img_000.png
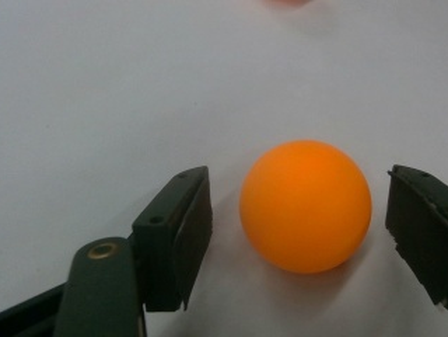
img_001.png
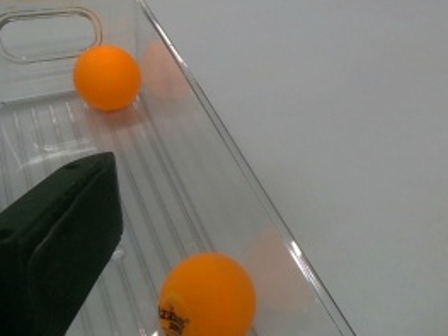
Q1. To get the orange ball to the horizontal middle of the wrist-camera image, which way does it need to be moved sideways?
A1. Right

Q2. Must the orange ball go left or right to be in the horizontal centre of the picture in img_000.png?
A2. Left

